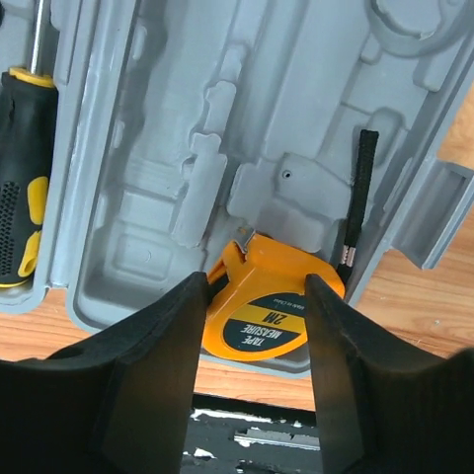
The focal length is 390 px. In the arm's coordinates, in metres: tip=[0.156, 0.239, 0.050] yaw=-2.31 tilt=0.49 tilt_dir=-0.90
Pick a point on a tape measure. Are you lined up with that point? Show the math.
Tape measure: at (258, 308)
Going straight down, the gripper lands at: (255, 284)
Offset right in the picture ≈ 0.000 m
Offset up in the picture ≈ -0.011 m
Picture right, in the arm's axes = (cos(yaw), sin(yaw)) = (cos(-2.31), sin(-2.31)) = (-0.674, -0.739)
Picture up, in the arm's axes = (-sin(yaw), cos(yaw)) = (0.739, -0.674)
Move = offset right * picture right + offset up * picture up = 0.000 * (-0.674, -0.739) + (-0.011) * (0.739, -0.674) = (-0.008, 0.007) m
Goal = tip + move = (0.156, 0.239) + (-0.008, 0.007) = (0.148, 0.246) m
Distance to move = sqrt((-0.008)^2 + 0.007^2) = 0.011 m
Lined up (within 0.02 m)? 0.011 < 0.02, so yes
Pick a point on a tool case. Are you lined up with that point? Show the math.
Tool case: at (211, 116)
Going straight down, the gripper lands at: (255, 284)
Offset right in the picture ≈ -0.015 m
Offset up in the picture ≈ 0.061 m
Picture right, in the arm's axes = (cos(yaw), sin(yaw)) = (cos(-2.31), sin(-2.31)) = (-0.674, -0.739)
Picture up, in the arm's axes = (-sin(yaw), cos(yaw)) = (0.739, -0.674)
Move = offset right * picture right + offset up * picture up = -0.015 * (-0.674, -0.739) + 0.061 * (0.739, -0.674) = (0.055, -0.030) m
Goal = tip + move = (0.156, 0.239) + (0.055, -0.030) = (0.211, 0.209) m
Distance to move = sqrt(0.055^2 + (-0.030)^2) = 0.063 m
Lined up (within 0.02 m)? 0.063 >= 0.02, so no
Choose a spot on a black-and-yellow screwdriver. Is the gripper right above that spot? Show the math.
Black-and-yellow screwdriver: at (10, 202)
Going straight down, the gripper lands at: (255, 284)
Offset right in the picture ≈ -0.088 m
Offset up in the picture ≈ 0.033 m
Picture right, in the arm's axes = (cos(yaw), sin(yaw)) = (cos(-2.31), sin(-2.31)) = (-0.674, -0.739)
Picture up, in the arm's axes = (-sin(yaw), cos(yaw)) = (0.739, -0.674)
Move = offset right * picture right + offset up * picture up = -0.088 * (-0.674, -0.739) + 0.033 * (0.739, -0.674) = (0.084, 0.043) m
Goal = tip + move = (0.156, 0.239) + (0.084, 0.043) = (0.240, 0.282) m
Distance to move = sqrt(0.084^2 + 0.043^2) = 0.094 m
Lined up (within 0.02 m)? 0.094 >= 0.02, so no
